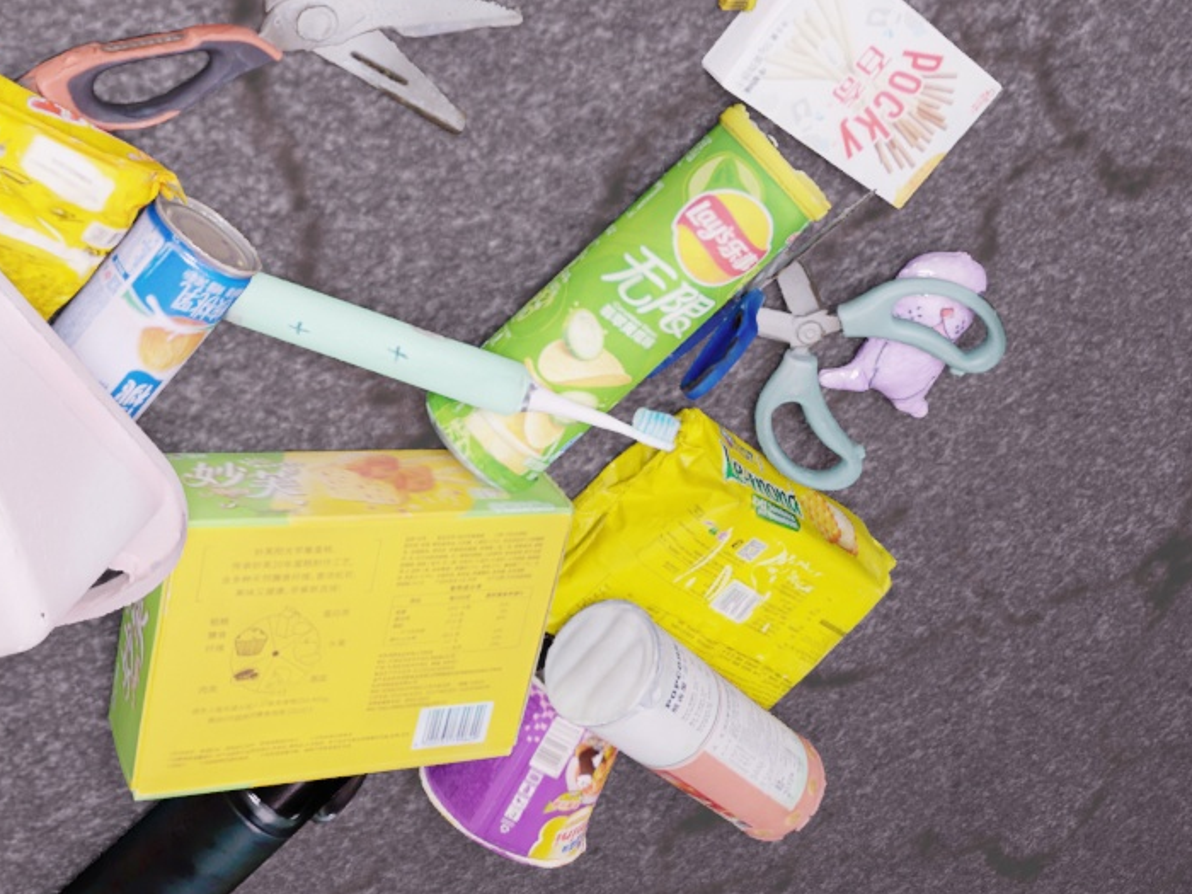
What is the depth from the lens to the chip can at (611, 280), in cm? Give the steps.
Edge pixels: (456, 458), (781, 155)
Physical size across the view ~ 22.1 cm
Size in pixels = sqrt((781 - 456)**2 + (458 - 155)**2) = 444 px
Focal length ~ 1560 px
Distance from the camera = focal length * physical size / size in pixels = 1560 * 22.1 / 444 = 77.6 cm
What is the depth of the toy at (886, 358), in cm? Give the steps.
Edge pixels: (967, 253), (893, 404)
Physical size across the view ~ 9.9 cm
Size in pixels = sqrt((967 - 893)**2 + (404 - 253)**2) = 168 px
Distance from the camera = focal length * physical size / size in pixels = 1560 * 9.9 / 168 = 91.9 cm
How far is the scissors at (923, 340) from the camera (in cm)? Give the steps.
Edge pixels: (760, 335), (1006, 335)
Physical size across the view ~ 13.9 cm
Size in pixels = 1006 - 760 = 246 px
Distance from the camera = focal length * physical size / size in pixels = 1560 * 13.9 / 246 = 88.1 cm
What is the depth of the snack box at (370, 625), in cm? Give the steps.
Edge pixels: (121, 622), (546, 622)
Physical size across the view ~ 21.7 cm
Size in pixels = 546 - 121 = 425 px
Distance from the camera = focal length * physical size / size in pixels = 1560 * 21.7 / 425 = 79.7 cm
